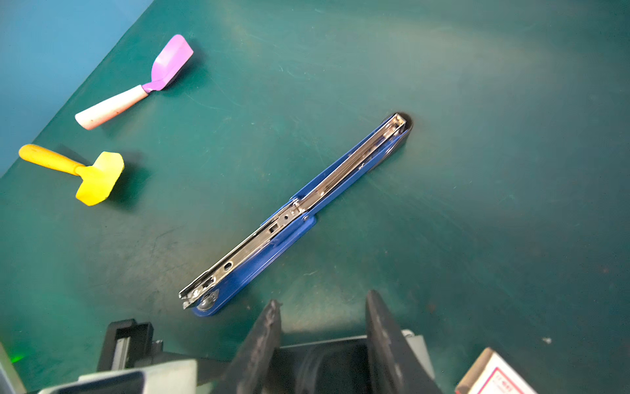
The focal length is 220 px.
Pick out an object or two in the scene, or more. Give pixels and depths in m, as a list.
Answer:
- blue stapler (296, 211): 0.218 m

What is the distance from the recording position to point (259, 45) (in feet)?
1.17

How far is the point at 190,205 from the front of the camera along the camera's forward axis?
0.28m

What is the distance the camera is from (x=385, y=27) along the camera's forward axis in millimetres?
311

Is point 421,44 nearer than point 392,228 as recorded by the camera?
No

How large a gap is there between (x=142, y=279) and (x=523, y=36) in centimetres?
52.2

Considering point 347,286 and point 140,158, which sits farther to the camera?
point 140,158

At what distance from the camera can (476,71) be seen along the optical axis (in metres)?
0.26

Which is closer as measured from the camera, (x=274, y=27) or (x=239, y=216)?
(x=239, y=216)

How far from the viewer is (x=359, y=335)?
19.3cm

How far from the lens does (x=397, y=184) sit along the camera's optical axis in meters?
0.23

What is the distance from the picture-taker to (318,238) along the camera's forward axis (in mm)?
231

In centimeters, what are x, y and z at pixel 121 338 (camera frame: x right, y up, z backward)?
(-12.4, -9.4, -14.0)

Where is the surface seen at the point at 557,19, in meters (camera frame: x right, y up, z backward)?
(0.283, 0.175, -0.258)

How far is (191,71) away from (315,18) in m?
0.22

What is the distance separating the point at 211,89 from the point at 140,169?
15.1 centimetres

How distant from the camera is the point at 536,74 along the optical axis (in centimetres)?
24.1

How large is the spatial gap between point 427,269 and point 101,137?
50.2cm
